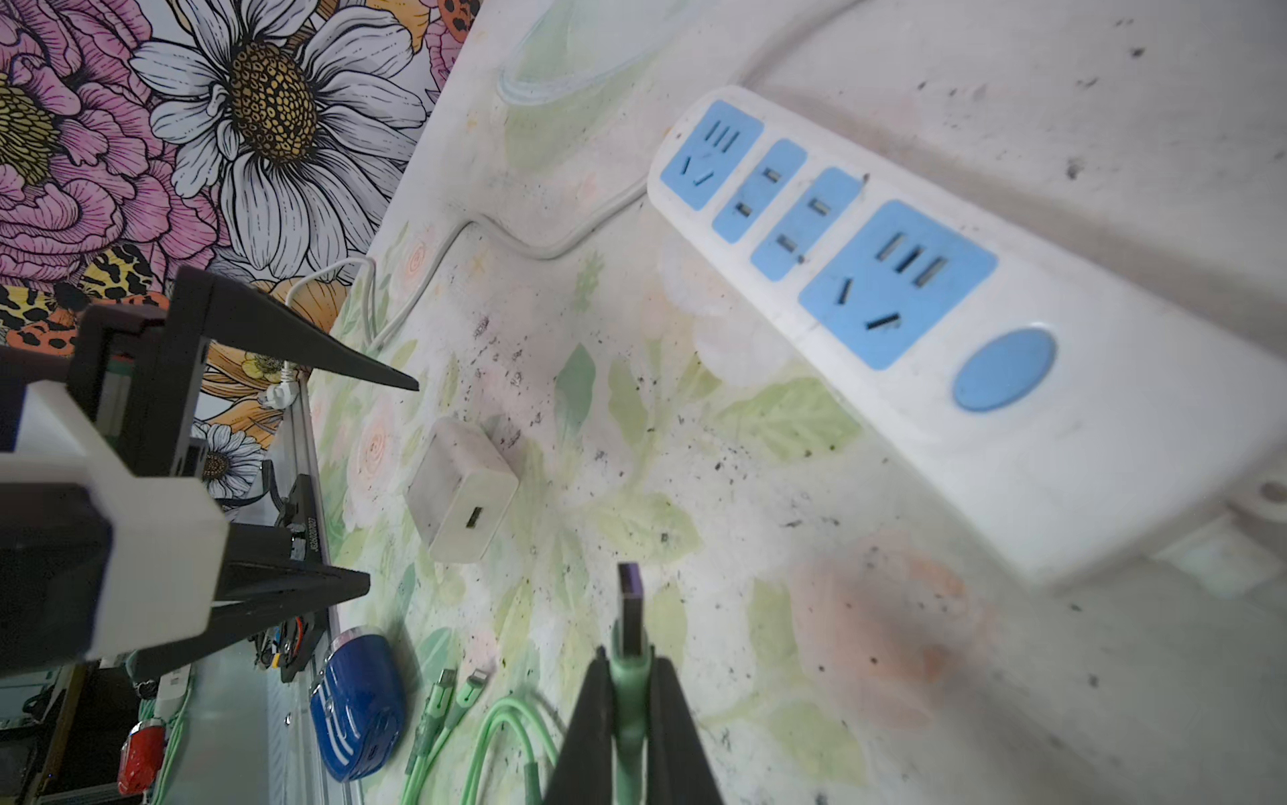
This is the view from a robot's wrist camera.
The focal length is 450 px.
Operator: Would moving the gripper rightward in the image take it from the white charger cube at pixel (462, 488) toward the power strip?
Robot: yes
Operator: If this picture were projected onto a screen, which side would the round blue switch be on for the audience in front: right or left?
Robot: right
Operator: If I'm setting the round blue switch down, will it need more room than the white charger cube at pixel (462, 488)?
Robot: no
Operator: Suppose the white charger cube at pixel (462, 488) were placed in the round blue switch's spot. Would it appear larger in the camera image than it does now?
Robot: yes
Operator: If the round blue switch were moved to the other side of the white charger cube at pixel (462, 488), which way would it travel in the picture, right or left?
Robot: left
Operator: Answer true or false: the round blue switch would be the longer one if set beside the white charger cube at pixel (462, 488).
Robot: false
